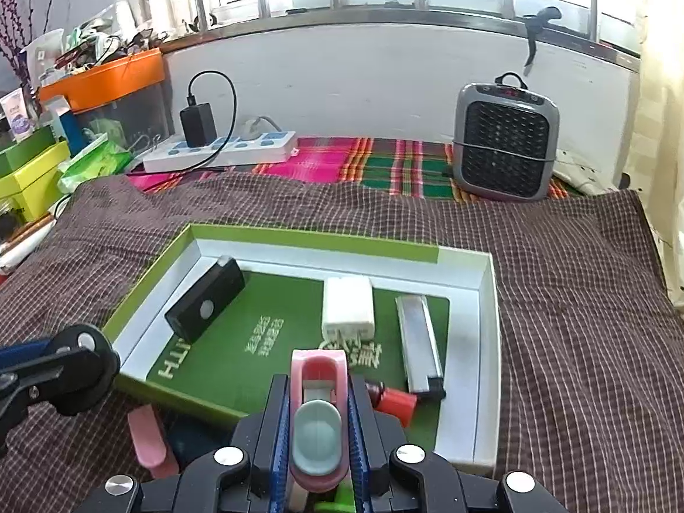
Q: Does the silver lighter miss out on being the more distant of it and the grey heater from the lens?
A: yes
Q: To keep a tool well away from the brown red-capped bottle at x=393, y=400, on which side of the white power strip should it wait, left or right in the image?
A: left
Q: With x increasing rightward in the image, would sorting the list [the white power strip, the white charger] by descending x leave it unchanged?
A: no
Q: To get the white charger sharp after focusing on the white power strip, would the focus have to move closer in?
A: yes
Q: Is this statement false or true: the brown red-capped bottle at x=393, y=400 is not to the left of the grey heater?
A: false
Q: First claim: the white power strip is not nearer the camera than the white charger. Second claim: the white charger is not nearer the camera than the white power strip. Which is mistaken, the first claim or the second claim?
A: the second claim
